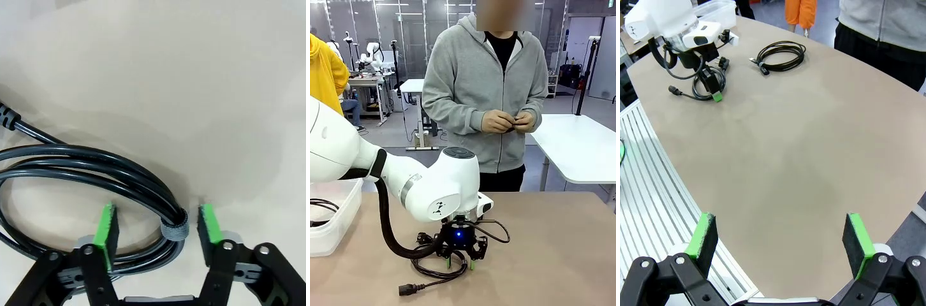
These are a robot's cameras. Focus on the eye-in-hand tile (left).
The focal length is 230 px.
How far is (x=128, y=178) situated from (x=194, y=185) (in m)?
0.047

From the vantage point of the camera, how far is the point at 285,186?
14.9 centimetres

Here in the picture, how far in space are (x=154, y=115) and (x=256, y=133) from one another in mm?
66

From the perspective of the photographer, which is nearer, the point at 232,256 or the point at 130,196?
the point at 232,256

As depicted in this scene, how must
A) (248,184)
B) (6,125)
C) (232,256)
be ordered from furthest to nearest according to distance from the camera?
(248,184) > (6,125) > (232,256)

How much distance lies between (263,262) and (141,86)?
0.371 ft

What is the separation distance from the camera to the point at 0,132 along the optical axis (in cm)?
13.7

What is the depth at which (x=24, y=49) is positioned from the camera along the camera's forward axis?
120mm

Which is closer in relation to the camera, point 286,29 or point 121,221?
point 286,29

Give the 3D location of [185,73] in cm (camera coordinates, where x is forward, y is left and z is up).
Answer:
(12.6, -1.8, 4.6)

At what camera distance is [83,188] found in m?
0.150

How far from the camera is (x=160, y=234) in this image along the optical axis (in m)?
0.161

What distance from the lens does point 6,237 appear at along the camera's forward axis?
0.498ft

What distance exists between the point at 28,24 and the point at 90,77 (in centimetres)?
5.7

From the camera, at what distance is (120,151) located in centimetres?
14.1

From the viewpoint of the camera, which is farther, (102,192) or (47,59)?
(102,192)

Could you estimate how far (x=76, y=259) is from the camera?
0.332 ft

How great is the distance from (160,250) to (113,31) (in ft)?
0.473

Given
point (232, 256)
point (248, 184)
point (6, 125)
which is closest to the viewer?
point (232, 256)

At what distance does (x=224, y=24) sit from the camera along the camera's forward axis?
0.382 feet

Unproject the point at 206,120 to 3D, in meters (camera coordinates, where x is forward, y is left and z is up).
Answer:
(0.135, -0.032, 0.019)

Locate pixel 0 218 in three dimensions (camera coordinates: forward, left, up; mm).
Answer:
(148, 120, -50)

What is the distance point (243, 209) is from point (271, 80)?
0.090 meters
